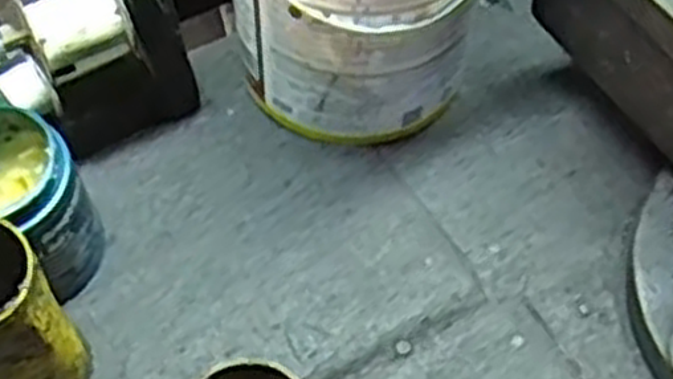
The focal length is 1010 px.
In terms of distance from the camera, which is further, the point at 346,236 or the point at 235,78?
the point at 235,78

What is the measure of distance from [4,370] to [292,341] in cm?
16.7

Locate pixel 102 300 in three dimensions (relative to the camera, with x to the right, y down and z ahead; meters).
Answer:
(-0.148, 0.070, 0.637)

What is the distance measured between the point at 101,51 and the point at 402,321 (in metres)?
0.248

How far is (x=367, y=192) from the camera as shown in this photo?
67.6 centimetres

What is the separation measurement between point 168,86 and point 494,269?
25.1cm

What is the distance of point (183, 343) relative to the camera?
61.4 centimetres

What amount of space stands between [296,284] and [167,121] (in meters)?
0.167

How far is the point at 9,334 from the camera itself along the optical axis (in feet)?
1.684

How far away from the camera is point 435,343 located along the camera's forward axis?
608 millimetres

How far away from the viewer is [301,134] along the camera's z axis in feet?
2.304

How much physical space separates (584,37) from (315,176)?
197 millimetres

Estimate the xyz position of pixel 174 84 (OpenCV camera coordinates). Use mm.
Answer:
(-111, -72, 693)

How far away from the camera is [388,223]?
0.657 m

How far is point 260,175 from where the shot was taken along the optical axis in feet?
2.253

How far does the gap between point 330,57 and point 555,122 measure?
0.569 feet

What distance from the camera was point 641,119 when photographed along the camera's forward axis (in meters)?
0.617

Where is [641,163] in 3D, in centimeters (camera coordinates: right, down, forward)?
(20.0, -1.7, 66.5)

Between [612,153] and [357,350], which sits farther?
[612,153]

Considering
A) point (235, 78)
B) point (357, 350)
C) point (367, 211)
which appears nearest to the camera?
point (357, 350)

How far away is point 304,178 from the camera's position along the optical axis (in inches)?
26.99

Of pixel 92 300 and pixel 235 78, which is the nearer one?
pixel 92 300

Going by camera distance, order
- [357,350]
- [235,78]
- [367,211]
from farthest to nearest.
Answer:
[235,78] > [367,211] > [357,350]
